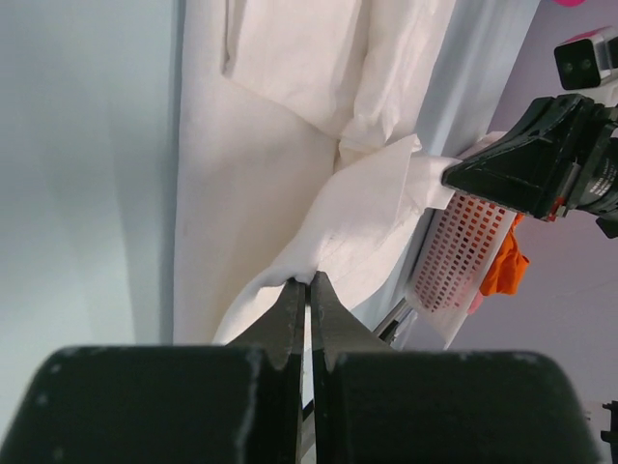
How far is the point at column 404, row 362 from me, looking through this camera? Around 3.4 cm.
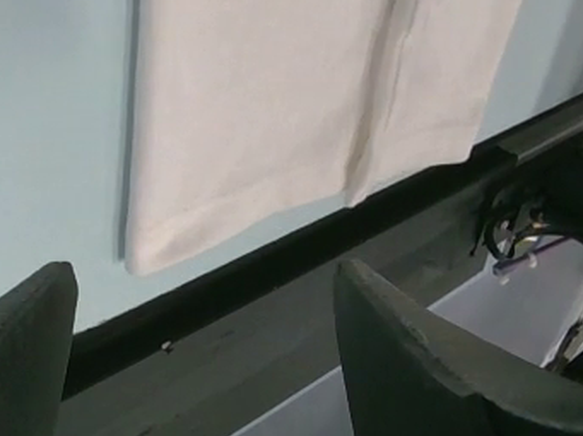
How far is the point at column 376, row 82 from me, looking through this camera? Around 34.0 cm.
